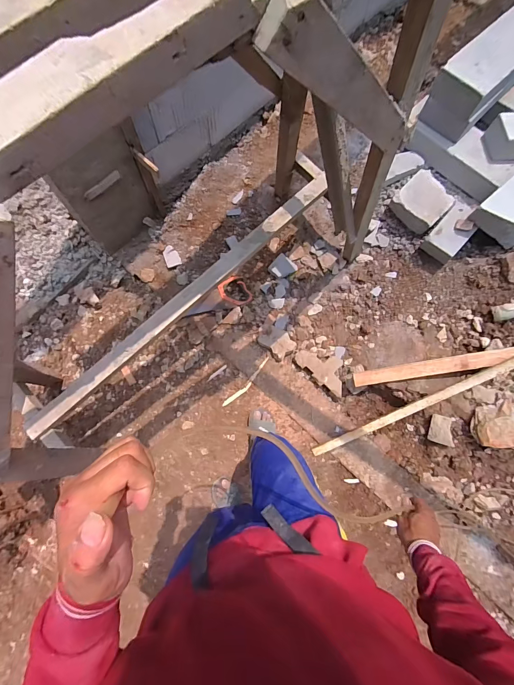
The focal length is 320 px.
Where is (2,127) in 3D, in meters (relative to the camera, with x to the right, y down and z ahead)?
(-0.218, -0.184, 0.276)

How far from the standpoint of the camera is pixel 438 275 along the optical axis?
1413 millimetres

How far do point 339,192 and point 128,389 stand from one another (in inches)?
45.77

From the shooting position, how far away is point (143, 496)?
244 millimetres

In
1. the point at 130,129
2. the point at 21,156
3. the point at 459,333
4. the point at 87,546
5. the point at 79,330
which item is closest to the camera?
the point at 87,546

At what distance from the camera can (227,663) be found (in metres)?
0.234

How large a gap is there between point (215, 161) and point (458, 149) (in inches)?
44.77

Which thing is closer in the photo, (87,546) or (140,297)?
(87,546)

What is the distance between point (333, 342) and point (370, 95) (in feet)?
3.378

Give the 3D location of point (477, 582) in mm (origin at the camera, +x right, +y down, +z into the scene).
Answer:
(878, 960, 1286)

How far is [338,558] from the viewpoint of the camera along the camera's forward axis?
0.454 metres

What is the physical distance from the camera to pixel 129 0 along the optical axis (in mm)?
339

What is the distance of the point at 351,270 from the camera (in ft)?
4.825

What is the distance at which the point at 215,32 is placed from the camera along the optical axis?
0.320m

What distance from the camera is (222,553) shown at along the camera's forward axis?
0.467 m

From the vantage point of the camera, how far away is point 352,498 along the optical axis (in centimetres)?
135.8

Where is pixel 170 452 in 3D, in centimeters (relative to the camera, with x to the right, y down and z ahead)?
(-36.7, 46.8, 136.8)

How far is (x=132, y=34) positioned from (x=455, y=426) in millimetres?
1539

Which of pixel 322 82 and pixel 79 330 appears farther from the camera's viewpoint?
pixel 79 330

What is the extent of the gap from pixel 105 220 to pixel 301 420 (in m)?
1.224

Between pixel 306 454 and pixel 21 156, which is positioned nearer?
pixel 21 156

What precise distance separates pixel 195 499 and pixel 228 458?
0.686ft

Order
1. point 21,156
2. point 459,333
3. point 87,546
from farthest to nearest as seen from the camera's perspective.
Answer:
point 459,333
point 21,156
point 87,546
